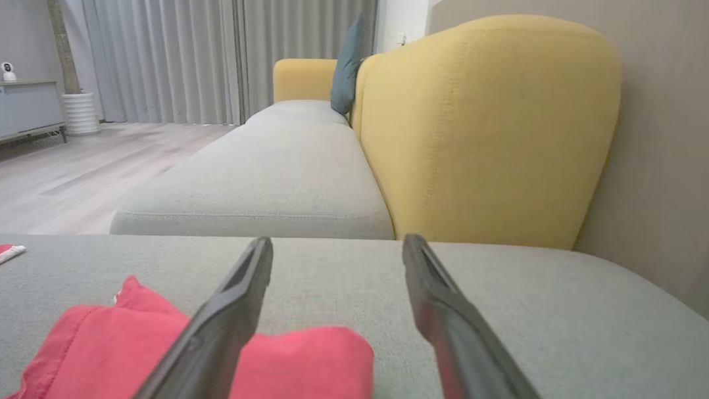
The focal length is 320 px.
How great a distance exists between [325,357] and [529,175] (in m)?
0.470

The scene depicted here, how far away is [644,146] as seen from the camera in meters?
0.507

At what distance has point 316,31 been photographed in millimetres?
3425

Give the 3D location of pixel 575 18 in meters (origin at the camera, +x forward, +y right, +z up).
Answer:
(0.668, 0.430, 0.353)

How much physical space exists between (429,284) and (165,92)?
416.4 centimetres

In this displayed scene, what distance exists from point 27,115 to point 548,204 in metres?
3.177

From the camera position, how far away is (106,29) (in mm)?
3209

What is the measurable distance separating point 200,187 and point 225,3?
3.383 metres

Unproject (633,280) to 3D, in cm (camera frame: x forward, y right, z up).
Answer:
(41.8, 35.4, -10.3)

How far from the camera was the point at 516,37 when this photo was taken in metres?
0.488

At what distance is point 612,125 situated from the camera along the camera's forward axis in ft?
1.699

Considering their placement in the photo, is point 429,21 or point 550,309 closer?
point 550,309

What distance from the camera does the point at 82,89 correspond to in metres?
3.054

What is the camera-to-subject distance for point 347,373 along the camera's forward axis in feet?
0.605

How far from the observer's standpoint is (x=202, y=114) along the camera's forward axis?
3.589 m

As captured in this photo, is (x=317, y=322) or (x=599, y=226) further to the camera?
(x=599, y=226)

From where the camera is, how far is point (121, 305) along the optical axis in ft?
0.738

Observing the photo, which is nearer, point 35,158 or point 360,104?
point 360,104

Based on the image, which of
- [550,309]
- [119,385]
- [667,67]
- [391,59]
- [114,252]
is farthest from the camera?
[391,59]

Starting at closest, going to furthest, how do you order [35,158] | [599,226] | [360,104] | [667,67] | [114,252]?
[114,252]
[667,67]
[599,226]
[360,104]
[35,158]

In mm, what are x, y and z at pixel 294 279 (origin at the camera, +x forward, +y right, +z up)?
(331, -63, -84)

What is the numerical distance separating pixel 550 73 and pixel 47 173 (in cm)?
250.3

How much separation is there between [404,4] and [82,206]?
2183 mm
